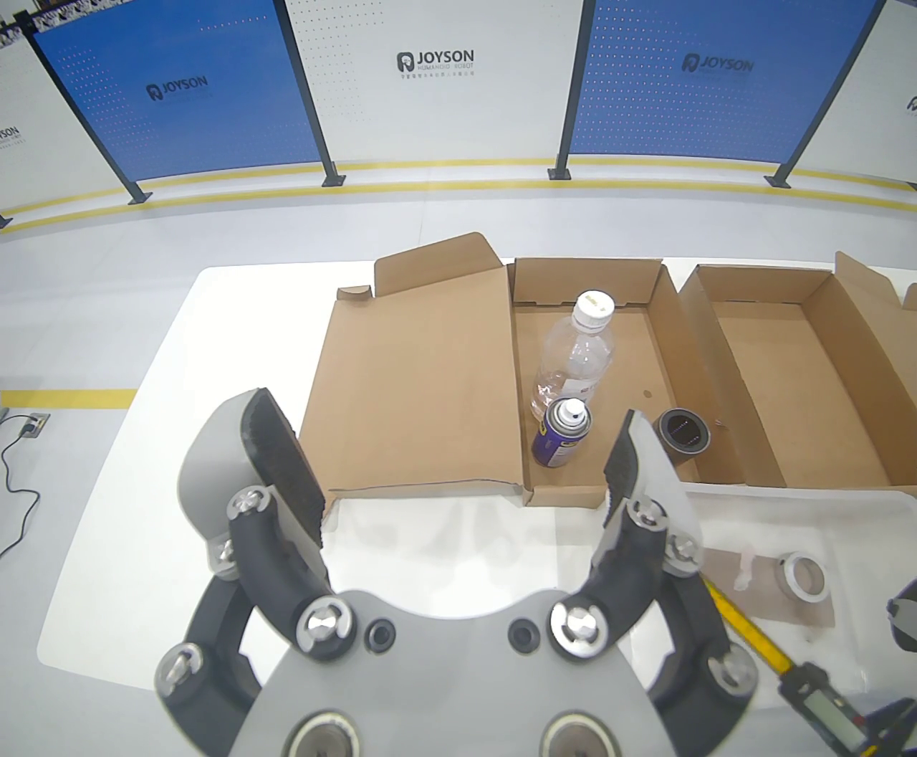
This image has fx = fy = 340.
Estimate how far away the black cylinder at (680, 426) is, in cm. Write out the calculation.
Actual span ≈ 5.1 cm
Edges: (672, 408), (694, 456)
Span in the image = √((694 - 672)² + (456 - 408)²) = 53 px
Distance = focal length · actual span / span in the image = 340 · 5.1 / 53 = 32.7 cm
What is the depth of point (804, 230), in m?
1.838
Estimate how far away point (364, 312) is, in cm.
51.2
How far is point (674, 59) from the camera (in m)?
1.628
